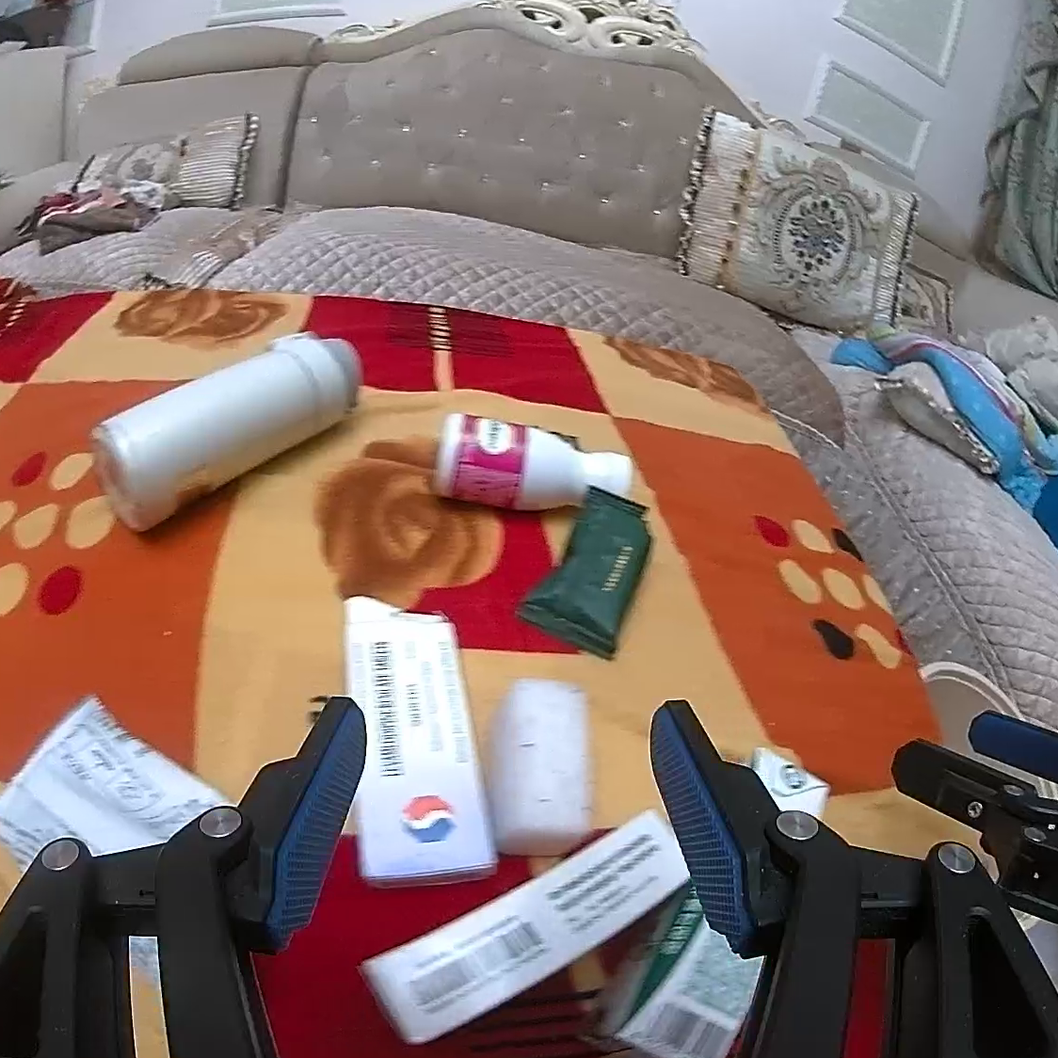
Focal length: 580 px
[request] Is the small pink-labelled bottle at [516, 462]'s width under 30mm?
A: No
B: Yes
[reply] A
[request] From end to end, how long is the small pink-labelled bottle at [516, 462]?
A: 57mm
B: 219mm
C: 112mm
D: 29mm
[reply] C
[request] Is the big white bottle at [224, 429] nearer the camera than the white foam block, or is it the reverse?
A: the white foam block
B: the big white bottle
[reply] A
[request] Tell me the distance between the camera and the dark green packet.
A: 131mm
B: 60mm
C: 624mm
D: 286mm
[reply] D
